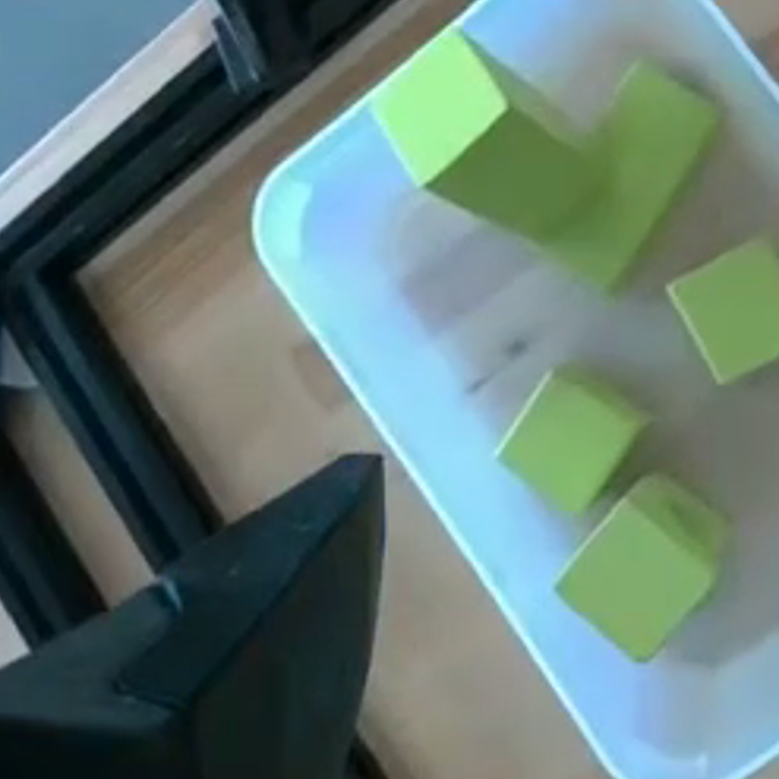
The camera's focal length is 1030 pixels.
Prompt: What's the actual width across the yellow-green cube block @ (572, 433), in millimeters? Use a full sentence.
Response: From the image, the width of the yellow-green cube block @ (572, 433) is estimated at 30 millimeters.

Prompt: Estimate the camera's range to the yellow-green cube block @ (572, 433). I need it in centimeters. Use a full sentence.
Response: The depth of the yellow-green cube block @ (572, 433) is 27.8 centimeters.

